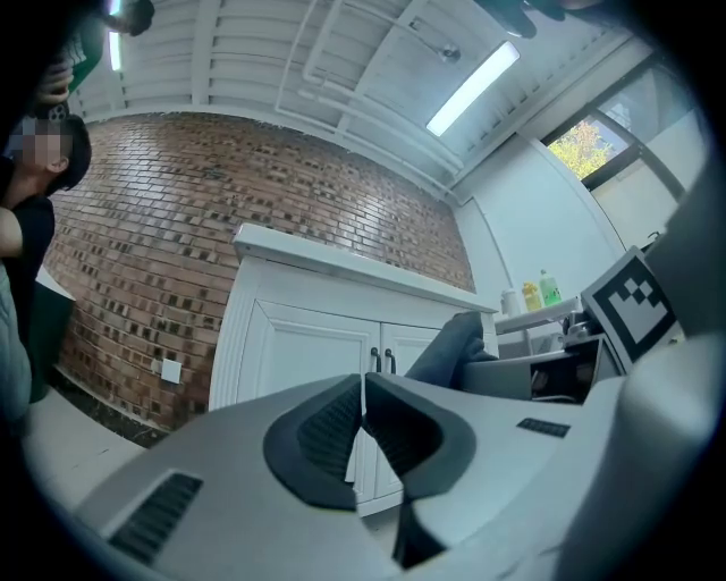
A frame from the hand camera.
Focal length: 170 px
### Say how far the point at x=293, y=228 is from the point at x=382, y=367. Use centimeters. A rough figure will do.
92 centimeters.

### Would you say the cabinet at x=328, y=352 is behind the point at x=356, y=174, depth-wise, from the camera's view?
Nope.

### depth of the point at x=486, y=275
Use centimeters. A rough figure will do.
167 centimeters.

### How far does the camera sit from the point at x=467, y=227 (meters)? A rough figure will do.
1.96 meters.

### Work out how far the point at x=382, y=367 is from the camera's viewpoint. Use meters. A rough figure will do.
0.39 meters.

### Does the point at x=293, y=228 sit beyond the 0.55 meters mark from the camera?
Yep.

